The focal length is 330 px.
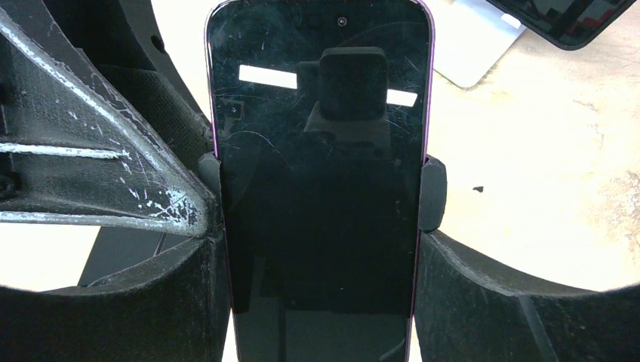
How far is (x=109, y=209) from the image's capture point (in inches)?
4.13

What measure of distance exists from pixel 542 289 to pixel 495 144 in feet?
0.820

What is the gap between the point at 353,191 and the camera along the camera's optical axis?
0.363ft

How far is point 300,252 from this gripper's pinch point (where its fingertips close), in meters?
0.034

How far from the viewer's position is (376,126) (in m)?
0.105

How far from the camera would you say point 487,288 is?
7.0cm

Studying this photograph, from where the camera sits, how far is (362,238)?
0.377ft

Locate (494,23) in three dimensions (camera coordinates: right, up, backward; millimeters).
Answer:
(152, 148, -293)

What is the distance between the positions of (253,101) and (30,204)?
0.080 metres

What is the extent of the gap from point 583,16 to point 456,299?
245mm

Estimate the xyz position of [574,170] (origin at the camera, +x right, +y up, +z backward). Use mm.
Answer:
(206, 13, -269)

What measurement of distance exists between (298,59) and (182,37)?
0.323m

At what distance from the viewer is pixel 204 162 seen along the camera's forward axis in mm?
108

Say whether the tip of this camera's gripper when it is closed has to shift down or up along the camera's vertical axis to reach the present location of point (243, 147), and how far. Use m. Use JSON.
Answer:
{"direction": "up", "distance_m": 0.028}

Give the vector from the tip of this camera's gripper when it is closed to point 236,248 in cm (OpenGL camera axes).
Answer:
(-3.1, -0.7, 3.2)

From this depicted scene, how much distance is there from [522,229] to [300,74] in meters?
0.248

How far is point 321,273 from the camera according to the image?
0.119 m

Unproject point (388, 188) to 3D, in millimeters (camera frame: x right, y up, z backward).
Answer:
(21, -1, -110)

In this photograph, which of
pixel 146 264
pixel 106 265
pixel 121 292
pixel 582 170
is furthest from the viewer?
pixel 106 265

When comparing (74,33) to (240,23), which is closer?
(240,23)

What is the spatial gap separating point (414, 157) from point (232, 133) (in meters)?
0.060

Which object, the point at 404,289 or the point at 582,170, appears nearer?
the point at 404,289

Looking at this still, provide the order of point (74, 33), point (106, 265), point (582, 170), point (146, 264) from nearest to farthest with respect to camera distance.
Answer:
point (146, 264), point (74, 33), point (582, 170), point (106, 265)

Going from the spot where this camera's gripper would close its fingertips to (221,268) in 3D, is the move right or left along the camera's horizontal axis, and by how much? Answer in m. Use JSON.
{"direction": "left", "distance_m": 0.035}

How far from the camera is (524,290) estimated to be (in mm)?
63

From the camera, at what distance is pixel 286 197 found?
0.368 feet

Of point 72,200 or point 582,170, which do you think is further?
point 582,170
